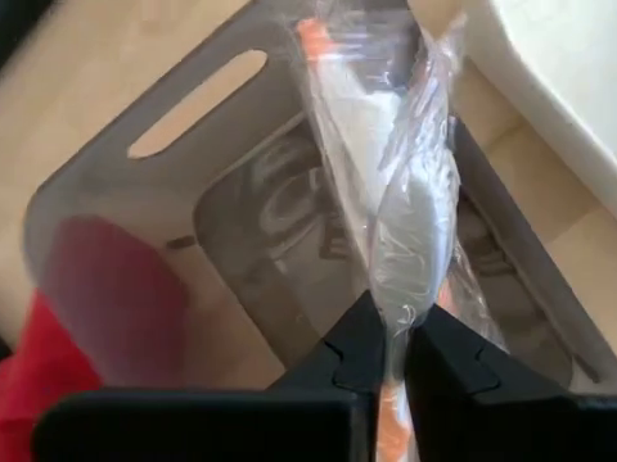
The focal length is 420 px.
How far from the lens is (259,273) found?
0.669 ft

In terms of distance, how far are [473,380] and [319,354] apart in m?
0.03

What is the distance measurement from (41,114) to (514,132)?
230 mm

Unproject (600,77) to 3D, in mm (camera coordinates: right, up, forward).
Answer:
(117, 62, 155)

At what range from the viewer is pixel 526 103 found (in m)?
0.16

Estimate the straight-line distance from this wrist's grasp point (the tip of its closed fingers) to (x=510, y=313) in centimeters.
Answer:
10.3

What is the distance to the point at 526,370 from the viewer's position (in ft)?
0.20

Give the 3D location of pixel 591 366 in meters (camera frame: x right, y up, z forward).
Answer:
(0.128, -0.061, 0.174)

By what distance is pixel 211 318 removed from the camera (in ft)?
0.71

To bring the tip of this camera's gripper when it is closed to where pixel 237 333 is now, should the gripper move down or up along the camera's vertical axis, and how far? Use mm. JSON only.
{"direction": "down", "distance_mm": 31}

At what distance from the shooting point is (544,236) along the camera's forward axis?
172 mm

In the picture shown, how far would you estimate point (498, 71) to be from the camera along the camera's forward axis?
0.16 m

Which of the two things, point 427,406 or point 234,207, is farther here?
point 234,207

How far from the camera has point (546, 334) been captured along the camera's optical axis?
17.7cm

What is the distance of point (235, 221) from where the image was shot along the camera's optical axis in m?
0.20

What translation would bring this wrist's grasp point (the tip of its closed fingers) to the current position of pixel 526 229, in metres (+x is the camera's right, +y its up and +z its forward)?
(0.075, 0.021, 0.066)

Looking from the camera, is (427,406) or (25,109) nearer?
(427,406)

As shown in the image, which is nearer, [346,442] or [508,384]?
[346,442]

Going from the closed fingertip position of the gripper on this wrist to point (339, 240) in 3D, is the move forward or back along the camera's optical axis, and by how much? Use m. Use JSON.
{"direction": "forward", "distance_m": 0.086}

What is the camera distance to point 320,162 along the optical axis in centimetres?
19.1

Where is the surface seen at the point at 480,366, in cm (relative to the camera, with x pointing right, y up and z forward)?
(2.7, -2.1, 6.3)

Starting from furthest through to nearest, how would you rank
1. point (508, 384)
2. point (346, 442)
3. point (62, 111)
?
point (62, 111)
point (508, 384)
point (346, 442)

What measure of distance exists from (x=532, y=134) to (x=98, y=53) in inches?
8.12

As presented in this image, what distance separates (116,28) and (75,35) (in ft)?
0.07

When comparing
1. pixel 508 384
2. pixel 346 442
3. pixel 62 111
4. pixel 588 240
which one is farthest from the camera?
pixel 62 111

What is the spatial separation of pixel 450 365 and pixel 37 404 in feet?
0.48

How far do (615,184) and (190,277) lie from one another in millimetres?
194
